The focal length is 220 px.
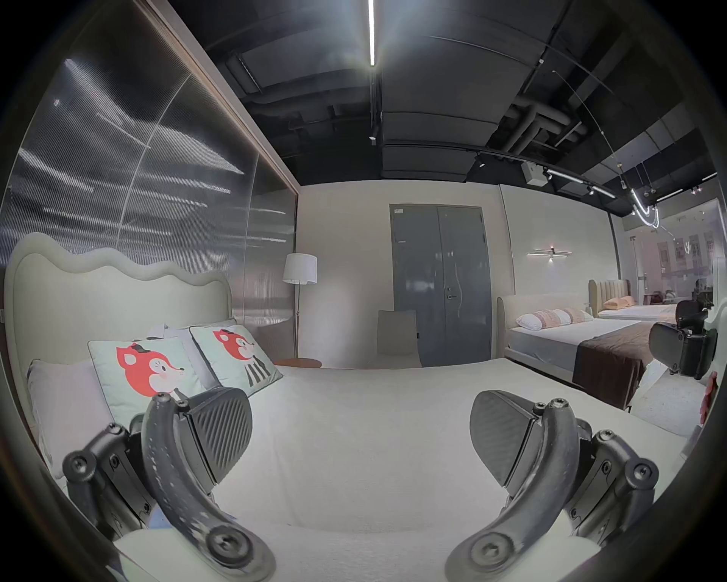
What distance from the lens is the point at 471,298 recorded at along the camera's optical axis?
2.84m

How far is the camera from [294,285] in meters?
2.89

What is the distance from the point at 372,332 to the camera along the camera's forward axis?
287.2 centimetres

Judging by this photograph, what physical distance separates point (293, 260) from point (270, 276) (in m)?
0.35

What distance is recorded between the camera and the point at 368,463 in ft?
1.46

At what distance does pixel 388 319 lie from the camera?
6.743ft

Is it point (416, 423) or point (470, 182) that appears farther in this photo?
point (470, 182)

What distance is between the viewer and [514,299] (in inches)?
102.79

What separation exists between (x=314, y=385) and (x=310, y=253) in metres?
2.29

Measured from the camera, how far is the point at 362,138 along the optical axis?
3.08 meters

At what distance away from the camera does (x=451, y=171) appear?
2715 mm

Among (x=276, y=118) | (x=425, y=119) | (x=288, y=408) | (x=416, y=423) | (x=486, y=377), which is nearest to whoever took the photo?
(x=416, y=423)

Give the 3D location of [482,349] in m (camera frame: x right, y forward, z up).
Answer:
(1.750, 2.791, -0.860)

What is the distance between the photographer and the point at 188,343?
0.78 m

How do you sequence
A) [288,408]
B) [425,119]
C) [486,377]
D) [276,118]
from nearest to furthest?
[288,408] < [486,377] < [425,119] < [276,118]

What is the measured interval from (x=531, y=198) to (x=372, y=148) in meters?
2.90

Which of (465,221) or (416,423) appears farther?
(465,221)

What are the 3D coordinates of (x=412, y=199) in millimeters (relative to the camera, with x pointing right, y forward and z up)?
(713, 2966, 1349)

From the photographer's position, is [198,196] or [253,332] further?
[253,332]

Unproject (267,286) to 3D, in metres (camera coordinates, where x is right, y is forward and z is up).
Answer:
(-1.043, 2.170, 0.045)

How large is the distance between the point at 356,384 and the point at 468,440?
2.175 ft

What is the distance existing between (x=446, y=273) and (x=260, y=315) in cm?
242.0

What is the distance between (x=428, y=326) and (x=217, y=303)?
8.285 ft
